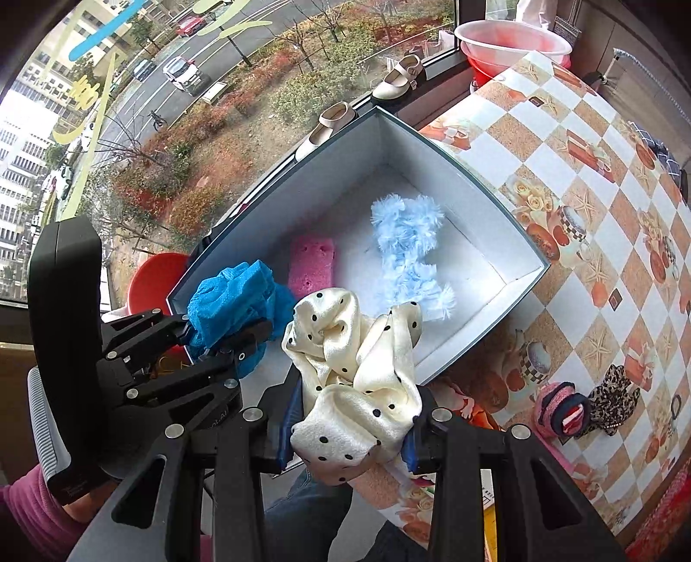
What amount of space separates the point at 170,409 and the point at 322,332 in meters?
0.08

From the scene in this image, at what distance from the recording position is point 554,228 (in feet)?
0.79

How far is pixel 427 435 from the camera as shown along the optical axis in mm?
74

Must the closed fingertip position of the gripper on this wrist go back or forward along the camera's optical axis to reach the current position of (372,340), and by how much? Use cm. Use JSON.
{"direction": "back", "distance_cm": 2.7}

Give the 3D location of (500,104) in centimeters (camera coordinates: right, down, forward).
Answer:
(22.0, -27.8, 26.5)

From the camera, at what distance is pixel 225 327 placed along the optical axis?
0.440 ft

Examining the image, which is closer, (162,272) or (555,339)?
(555,339)

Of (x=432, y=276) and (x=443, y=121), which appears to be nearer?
(x=432, y=276)

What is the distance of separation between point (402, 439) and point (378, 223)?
21.0cm

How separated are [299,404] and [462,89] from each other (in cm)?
125.1

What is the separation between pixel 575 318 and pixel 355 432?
0.30 meters

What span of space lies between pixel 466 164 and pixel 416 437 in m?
0.31

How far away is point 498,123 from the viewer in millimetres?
265

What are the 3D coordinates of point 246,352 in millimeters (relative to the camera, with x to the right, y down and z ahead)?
(-64, 35, 156)

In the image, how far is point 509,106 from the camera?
261 mm

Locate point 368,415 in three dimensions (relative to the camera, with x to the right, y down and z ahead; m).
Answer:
(0.006, 0.039, 0.081)

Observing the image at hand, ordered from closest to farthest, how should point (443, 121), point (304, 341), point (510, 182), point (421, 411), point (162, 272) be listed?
1. point (421, 411)
2. point (304, 341)
3. point (510, 182)
4. point (443, 121)
5. point (162, 272)

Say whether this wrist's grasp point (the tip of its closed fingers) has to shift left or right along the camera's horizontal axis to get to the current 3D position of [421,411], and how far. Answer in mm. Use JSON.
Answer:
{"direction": "right", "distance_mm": 24}

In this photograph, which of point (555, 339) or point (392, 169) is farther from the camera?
point (392, 169)

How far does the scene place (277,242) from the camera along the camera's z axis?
29.1 cm

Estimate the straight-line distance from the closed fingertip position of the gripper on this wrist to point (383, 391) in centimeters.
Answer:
4.2

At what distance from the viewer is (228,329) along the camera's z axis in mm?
138

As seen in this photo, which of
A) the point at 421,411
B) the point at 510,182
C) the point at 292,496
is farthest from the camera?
the point at 292,496

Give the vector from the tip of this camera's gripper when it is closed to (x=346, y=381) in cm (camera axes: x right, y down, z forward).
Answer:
(-0.2, -0.2, -2.5)

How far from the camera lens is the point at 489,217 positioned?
192 mm

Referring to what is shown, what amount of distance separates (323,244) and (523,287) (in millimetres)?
198

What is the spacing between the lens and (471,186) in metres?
0.18
